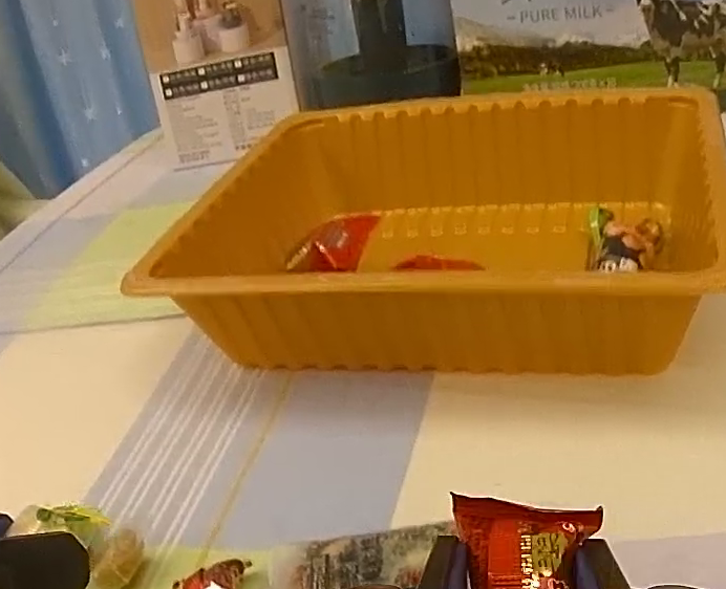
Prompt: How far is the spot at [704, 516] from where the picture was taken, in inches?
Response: around 9.6 in

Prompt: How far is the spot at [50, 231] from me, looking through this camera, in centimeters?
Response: around 64.9 cm

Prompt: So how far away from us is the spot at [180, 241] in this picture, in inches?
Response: around 15.2 in

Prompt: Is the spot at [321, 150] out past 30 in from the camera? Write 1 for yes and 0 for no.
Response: 0

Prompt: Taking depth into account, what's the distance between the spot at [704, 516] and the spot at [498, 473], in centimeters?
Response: around 8.0 cm

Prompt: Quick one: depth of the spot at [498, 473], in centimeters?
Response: around 29.0 cm

